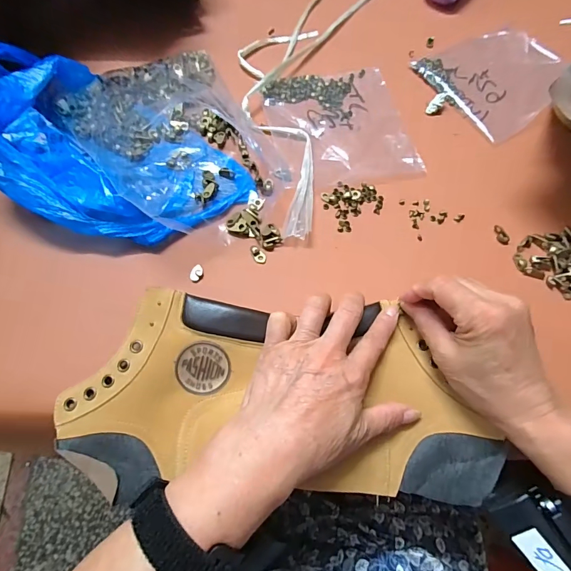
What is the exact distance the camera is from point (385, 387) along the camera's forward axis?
0.947 ft

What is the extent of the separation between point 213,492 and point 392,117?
393 millimetres

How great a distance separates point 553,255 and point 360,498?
301 millimetres

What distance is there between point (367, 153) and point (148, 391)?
0.300 m

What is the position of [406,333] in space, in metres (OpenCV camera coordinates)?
(0.098, 0.039, 0.309)

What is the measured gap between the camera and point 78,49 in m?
0.509

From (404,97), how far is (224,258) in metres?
0.276

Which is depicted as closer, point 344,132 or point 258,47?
point 344,132

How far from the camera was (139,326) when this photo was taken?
0.960ft

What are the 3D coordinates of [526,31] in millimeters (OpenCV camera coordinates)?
(300, -314, 487)

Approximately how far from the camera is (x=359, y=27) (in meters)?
0.476

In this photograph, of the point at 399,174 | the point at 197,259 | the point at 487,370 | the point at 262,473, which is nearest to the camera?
the point at 262,473

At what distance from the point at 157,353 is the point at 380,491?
19.2cm

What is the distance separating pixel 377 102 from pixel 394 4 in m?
0.166

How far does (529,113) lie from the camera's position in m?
0.418

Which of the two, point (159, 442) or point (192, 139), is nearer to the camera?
point (159, 442)

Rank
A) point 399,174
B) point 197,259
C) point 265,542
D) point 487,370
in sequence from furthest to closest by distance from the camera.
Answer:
point 265,542 > point 399,174 > point 197,259 > point 487,370

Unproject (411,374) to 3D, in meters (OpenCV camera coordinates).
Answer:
(0.097, 0.069, 0.293)

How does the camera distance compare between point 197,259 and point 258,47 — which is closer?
point 197,259

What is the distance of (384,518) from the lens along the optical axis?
15.27 inches

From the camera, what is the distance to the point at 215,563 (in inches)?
7.57

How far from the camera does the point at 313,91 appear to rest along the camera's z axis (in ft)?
1.421

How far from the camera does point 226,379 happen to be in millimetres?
289
